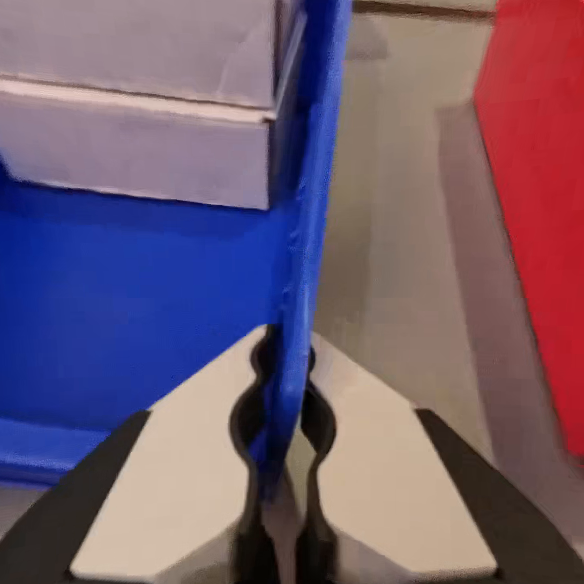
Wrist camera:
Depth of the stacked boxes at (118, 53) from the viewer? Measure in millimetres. It's about 211 mm away.
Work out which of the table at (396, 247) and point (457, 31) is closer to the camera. The table at (396, 247), it seems.
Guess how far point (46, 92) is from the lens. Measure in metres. 0.222 m from the camera.
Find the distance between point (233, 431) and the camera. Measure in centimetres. 8.5 cm or so.
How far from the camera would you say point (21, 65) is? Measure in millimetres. Approximately 219 mm.
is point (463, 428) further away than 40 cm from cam no
